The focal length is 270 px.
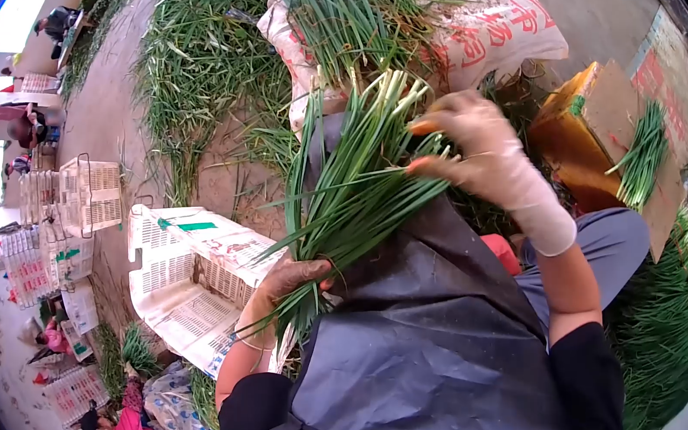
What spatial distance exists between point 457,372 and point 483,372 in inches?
1.01

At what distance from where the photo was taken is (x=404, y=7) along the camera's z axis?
394 mm

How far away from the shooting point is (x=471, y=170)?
0.221 metres

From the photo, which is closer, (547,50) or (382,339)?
(382,339)

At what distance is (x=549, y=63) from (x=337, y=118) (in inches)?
32.76

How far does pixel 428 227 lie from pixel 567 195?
67.9cm

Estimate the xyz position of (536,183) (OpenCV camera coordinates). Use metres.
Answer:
(0.184, -0.030, 0.205)

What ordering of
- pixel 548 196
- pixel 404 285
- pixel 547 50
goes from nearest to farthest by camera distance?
pixel 548 196 → pixel 404 285 → pixel 547 50

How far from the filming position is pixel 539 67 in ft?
1.985

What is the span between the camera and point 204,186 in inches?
41.02

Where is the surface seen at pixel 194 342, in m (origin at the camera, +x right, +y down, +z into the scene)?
(-0.561, 0.472, 0.793)

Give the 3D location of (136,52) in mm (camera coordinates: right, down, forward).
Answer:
(-1455, -1120, 1139)

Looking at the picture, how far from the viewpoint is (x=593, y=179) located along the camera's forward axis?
0.474 metres

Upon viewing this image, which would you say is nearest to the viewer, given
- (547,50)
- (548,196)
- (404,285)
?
(548,196)

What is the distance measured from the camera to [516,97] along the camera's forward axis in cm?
66.4

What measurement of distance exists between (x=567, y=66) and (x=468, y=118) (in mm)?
884

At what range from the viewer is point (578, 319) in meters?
0.221

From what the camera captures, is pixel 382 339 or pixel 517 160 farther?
pixel 382 339

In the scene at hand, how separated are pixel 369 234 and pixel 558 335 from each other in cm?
29.5

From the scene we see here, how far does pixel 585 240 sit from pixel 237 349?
25.91 inches

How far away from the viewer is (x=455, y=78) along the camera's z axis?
485 millimetres

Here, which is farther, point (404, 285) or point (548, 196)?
point (404, 285)

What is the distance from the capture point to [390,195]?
1.114ft
